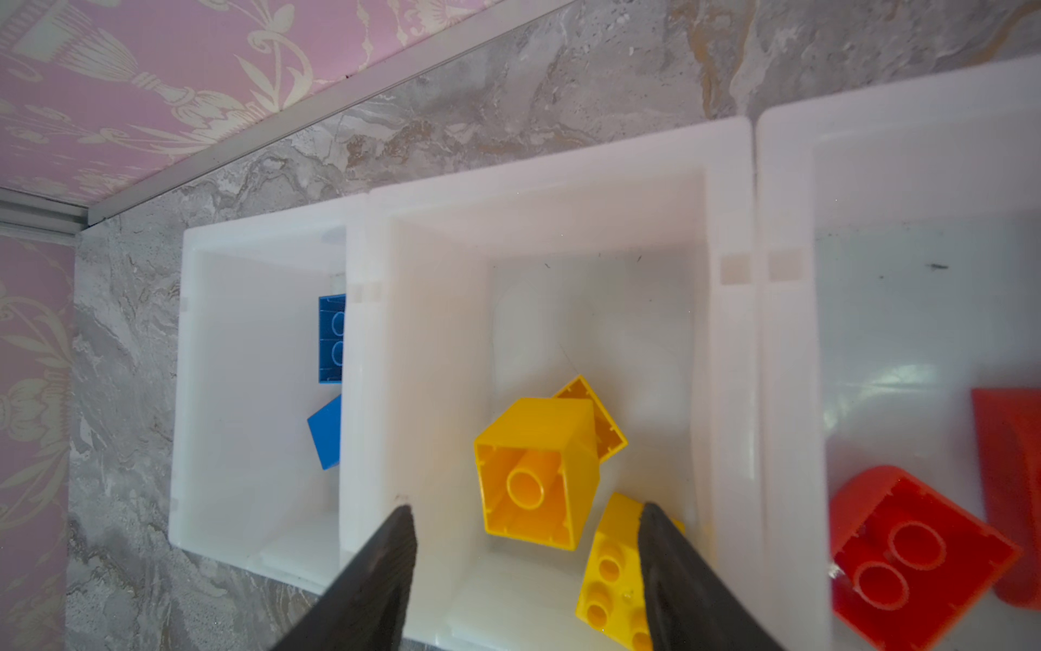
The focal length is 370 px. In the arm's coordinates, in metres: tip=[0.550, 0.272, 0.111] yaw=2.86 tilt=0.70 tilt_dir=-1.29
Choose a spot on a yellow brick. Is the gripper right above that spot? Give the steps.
Yellow brick: pixel (535, 479)
Going straight down, the gripper lands at: (548, 497)
Error right in the picture: about -0.004 m
Error up in the picture: about 0.005 m
Picture right, in the arm's axes = (cos(yaw), sin(yaw)) = (cos(2.86), sin(2.86)) = (-0.961, 0.278)
Picture up, in the arm's axes = (-sin(yaw), cos(yaw)) = (-0.278, -0.961)
Move = error right * picture right + error up * picture up = -0.004 * (-0.961, 0.278) + 0.005 * (-0.278, -0.961) = (0.002, -0.006) m
Goal = tip + move = (0.550, 0.272) + (0.002, -0.006) = (0.552, 0.266) m
Distance to move = sqrt(0.002^2 + (-0.006)^2) = 0.006 m
Lined up (within 0.02 m)? 0.006 < 0.02, so yes
